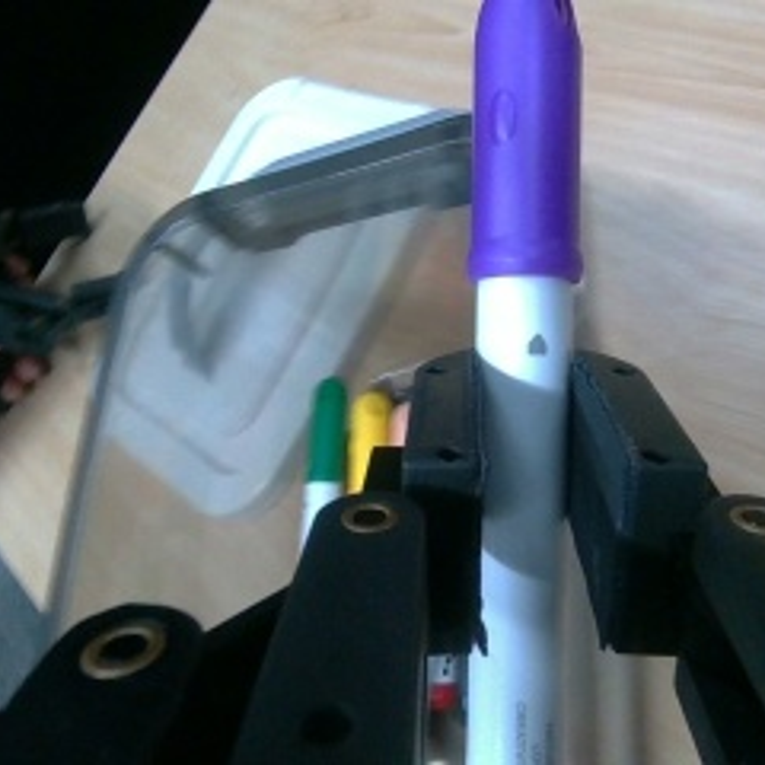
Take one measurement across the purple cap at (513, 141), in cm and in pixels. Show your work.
Actual span ≈ 1.5 cm
Endpoints: (476, 141), (578, 141)
Span in the image = 578 - 476 = 102 px
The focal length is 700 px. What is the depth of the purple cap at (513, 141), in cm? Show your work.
Depth = focal length · actual span / span in the image = 700 · 1.5 / 102 = 10.3 cm
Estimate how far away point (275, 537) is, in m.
0.34
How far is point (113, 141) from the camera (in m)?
0.59
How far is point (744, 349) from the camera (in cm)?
26.7
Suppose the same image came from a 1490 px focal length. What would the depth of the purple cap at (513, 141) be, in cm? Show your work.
Depth = focal length · actual span / span in the image = 1490 · 1.5 / 102 = 21.9 cm
